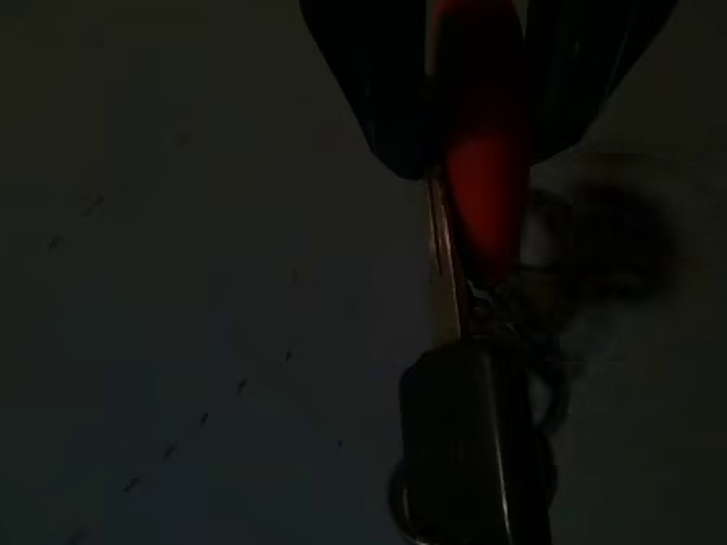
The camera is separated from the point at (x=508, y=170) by 8.7 centimetres.
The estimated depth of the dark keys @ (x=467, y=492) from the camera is 8.8 centimetres.
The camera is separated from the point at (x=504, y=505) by 8.5 centimetres.
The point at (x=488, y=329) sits 9.4 centimetres from the camera.
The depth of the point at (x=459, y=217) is 8.9 centimetres.
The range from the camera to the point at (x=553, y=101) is 8.1 centimetres.
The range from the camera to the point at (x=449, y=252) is 9.0 centimetres.
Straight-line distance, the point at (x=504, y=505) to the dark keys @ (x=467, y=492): 0.6 centimetres.
